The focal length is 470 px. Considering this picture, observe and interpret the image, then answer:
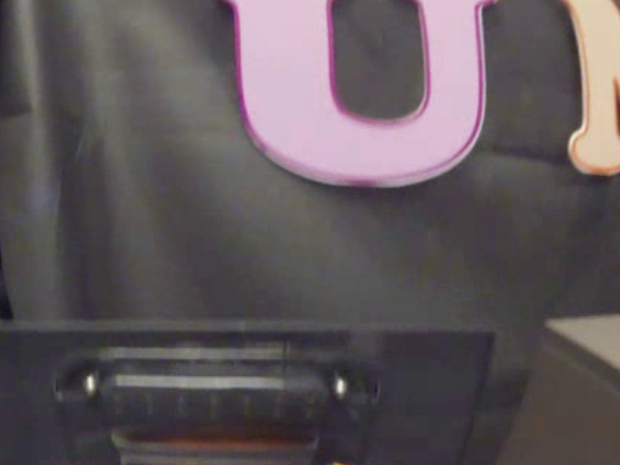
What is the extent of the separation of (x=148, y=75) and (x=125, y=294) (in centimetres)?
27.1

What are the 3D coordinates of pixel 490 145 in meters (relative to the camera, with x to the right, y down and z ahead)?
(0.199, -0.111, 0.478)

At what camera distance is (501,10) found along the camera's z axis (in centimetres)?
44.0

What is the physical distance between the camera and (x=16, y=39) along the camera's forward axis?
355 millimetres

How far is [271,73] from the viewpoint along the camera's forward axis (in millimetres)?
456

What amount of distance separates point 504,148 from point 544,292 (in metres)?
0.202

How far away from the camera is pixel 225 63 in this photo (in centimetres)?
45.6

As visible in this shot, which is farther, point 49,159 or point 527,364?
point 527,364

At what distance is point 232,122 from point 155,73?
102 millimetres

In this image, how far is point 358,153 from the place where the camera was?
1.564ft

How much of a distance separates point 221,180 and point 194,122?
0.076 metres

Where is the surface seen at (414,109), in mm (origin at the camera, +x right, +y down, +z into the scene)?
(113, -147, 468)

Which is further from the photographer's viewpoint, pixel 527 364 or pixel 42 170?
pixel 527 364

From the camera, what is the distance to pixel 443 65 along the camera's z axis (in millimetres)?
452

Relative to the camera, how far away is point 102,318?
1.509 ft

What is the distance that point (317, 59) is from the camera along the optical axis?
0.452 m

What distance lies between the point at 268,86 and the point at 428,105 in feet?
0.542

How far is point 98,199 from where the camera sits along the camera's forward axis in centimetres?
44.5

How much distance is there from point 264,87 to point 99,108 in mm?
171

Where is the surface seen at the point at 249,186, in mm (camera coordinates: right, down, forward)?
(-60, -55, 480)
